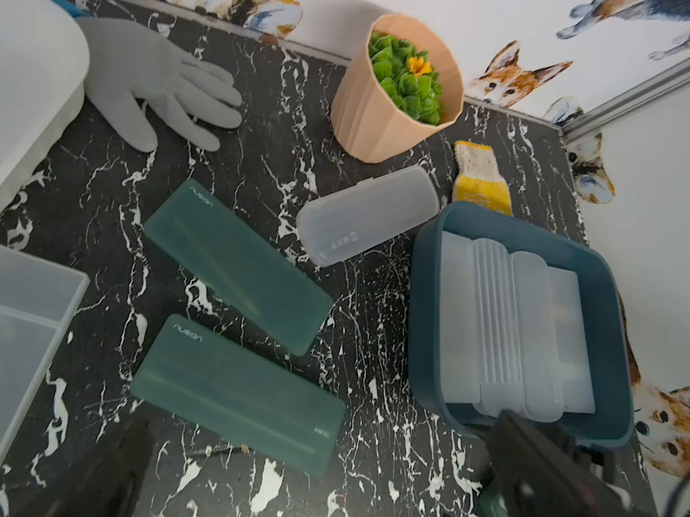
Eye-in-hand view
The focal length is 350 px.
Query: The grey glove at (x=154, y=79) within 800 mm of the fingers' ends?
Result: yep
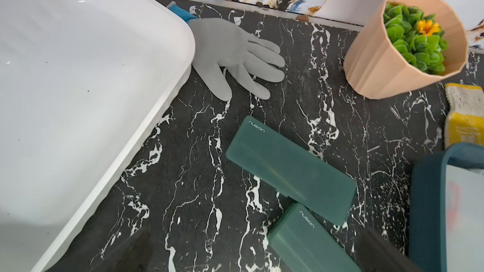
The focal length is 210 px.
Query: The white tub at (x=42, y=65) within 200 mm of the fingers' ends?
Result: nope
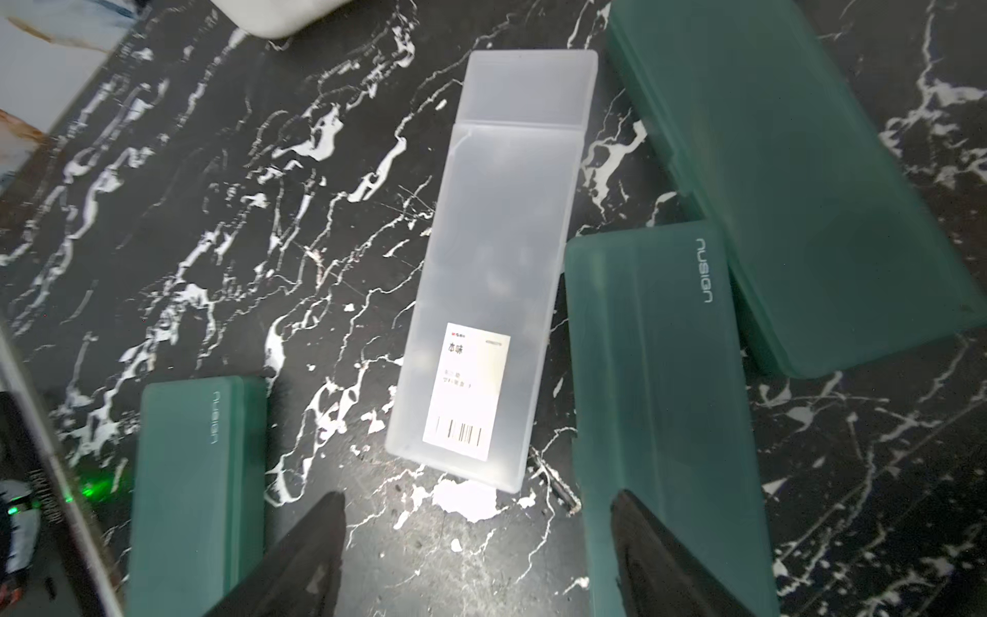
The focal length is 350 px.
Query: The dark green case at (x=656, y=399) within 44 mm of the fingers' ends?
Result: nope
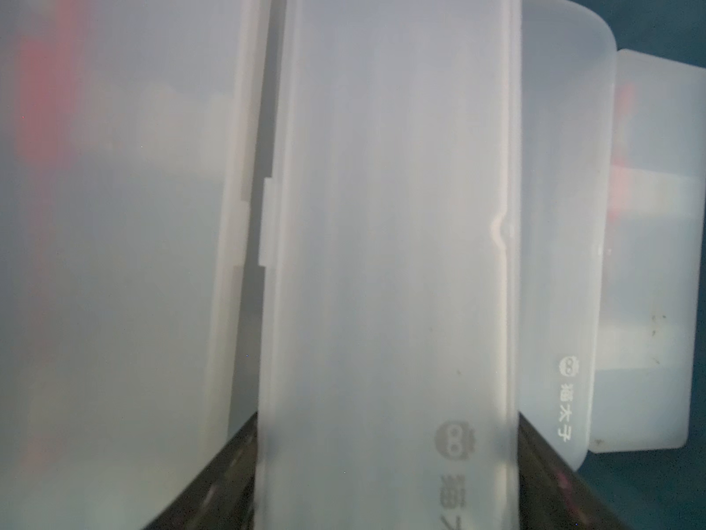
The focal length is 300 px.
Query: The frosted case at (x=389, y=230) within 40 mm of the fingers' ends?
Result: nope
